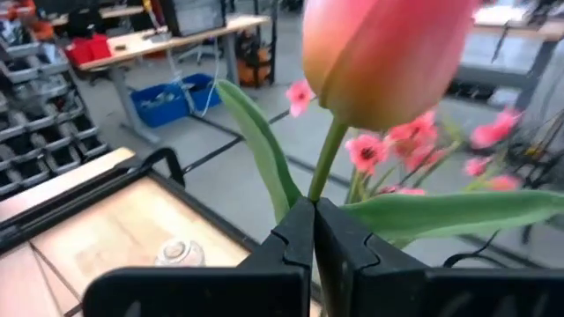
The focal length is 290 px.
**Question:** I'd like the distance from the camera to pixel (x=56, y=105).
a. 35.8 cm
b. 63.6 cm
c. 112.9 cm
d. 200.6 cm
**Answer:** d. 200.6 cm

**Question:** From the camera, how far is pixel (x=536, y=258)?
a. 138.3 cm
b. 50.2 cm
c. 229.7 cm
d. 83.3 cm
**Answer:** a. 138.3 cm

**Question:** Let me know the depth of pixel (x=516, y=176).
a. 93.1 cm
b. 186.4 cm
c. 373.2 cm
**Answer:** b. 186.4 cm

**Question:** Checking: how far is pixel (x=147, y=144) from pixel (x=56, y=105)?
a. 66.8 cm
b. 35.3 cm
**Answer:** a. 66.8 cm

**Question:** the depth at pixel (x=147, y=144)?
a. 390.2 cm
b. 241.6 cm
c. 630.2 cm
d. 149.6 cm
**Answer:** b. 241.6 cm

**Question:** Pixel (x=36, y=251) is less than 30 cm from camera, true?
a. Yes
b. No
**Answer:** b. No

